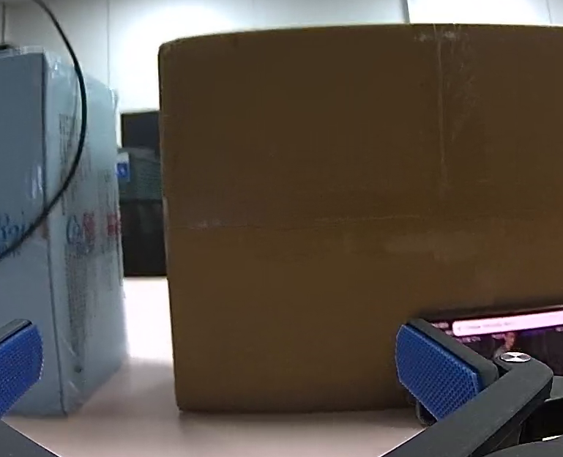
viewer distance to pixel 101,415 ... 43 centimetres
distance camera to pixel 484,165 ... 39 centimetres
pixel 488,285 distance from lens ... 39 centimetres
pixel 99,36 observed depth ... 442 centimetres
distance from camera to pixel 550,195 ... 39 centimetres
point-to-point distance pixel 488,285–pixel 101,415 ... 33 centimetres
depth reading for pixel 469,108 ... 39 centimetres
